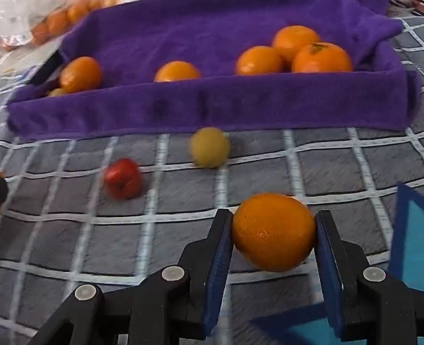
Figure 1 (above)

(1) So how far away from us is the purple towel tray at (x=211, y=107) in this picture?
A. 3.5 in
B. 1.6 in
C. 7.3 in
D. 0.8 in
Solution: C
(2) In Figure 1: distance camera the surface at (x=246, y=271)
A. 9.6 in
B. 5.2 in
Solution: B
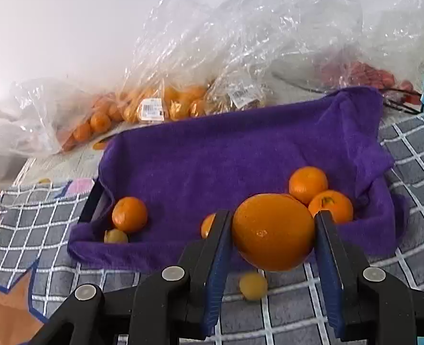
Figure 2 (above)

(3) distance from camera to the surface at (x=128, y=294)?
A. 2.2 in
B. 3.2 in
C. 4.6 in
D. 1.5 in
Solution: B
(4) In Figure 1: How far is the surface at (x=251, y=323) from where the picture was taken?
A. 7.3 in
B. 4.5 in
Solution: B
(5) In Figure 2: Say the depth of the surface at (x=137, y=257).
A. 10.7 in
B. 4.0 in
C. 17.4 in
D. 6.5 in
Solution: A
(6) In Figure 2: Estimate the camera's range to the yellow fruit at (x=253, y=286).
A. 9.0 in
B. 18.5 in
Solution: A
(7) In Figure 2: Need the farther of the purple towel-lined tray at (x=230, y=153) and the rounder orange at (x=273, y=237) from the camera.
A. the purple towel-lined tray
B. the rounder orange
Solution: A
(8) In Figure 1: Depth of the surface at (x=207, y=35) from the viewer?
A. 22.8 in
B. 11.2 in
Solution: B
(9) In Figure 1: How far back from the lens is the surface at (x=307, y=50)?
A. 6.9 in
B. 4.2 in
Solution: A
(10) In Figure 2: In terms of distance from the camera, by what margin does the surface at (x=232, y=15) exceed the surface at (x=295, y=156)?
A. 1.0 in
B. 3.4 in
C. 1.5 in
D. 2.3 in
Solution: B
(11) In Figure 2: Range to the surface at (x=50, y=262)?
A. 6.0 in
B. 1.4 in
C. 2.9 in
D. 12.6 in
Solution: D
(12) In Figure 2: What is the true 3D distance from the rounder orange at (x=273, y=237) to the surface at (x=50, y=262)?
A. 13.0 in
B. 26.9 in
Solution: A
